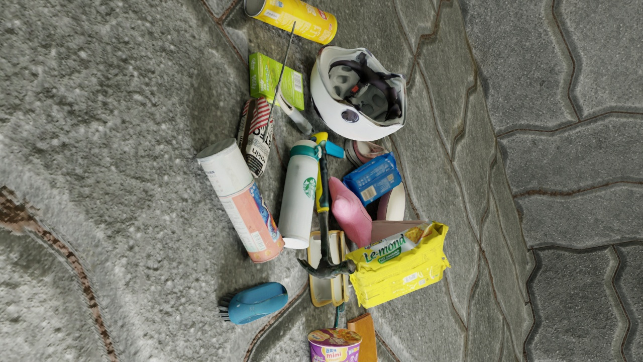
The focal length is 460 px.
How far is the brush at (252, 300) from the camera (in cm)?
79.4
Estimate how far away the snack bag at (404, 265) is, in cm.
103.5
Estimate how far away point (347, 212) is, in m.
1.06
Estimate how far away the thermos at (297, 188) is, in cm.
94.2
